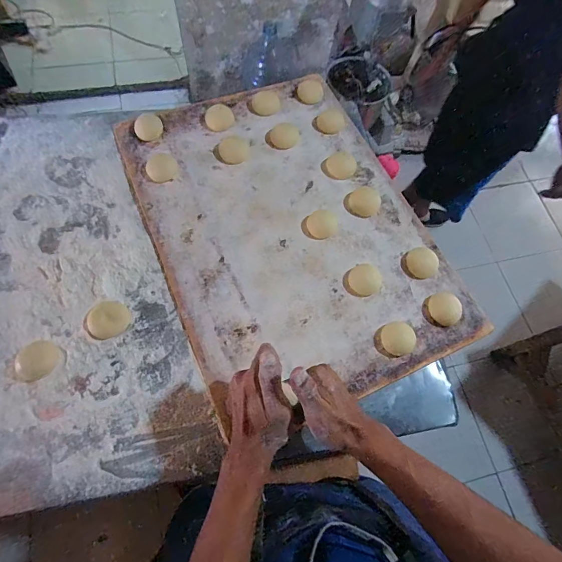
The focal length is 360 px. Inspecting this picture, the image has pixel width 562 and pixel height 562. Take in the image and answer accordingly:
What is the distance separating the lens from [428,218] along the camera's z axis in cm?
152.2

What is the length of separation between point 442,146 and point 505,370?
2.822ft

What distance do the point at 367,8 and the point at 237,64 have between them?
2.246 ft

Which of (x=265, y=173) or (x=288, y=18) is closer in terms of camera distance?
(x=265, y=173)

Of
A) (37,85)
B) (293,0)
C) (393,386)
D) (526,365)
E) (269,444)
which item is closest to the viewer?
(269,444)

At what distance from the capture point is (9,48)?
2.000 meters

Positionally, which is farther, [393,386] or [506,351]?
[506,351]

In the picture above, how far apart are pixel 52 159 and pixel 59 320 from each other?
12.00 inches

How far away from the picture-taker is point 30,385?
479mm

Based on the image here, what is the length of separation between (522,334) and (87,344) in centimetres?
165.4

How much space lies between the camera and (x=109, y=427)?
1.529ft

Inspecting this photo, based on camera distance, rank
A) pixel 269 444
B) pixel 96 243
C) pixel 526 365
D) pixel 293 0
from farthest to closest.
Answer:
1. pixel 293 0
2. pixel 526 365
3. pixel 96 243
4. pixel 269 444

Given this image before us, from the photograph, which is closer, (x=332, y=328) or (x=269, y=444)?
(x=269, y=444)

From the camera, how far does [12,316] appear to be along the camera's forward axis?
0.515 meters

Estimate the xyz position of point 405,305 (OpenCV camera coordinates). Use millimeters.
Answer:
(192, 38, 553)

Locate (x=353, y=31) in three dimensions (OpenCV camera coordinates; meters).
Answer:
(0.302, -1.040, 1.495)

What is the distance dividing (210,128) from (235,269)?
289mm

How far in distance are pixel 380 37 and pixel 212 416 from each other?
1.577 metres

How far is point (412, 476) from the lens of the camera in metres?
0.350

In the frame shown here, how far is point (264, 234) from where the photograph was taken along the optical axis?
0.588m

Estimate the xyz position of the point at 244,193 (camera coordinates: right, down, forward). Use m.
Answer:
(-0.063, -0.151, 0.615)

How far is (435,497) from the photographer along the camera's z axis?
34.1 centimetres

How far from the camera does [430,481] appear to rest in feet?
1.150
